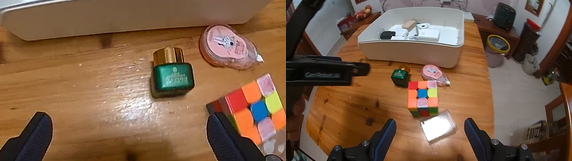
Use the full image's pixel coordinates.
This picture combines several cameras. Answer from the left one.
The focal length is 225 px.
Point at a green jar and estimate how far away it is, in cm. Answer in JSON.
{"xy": [172, 76], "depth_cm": 19.4}
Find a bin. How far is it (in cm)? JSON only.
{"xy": [127, 14], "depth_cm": 20.3}
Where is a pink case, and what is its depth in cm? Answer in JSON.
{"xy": [229, 46], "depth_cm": 22.4}
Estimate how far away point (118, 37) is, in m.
0.247
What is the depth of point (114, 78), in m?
0.232
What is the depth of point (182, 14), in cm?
21.1
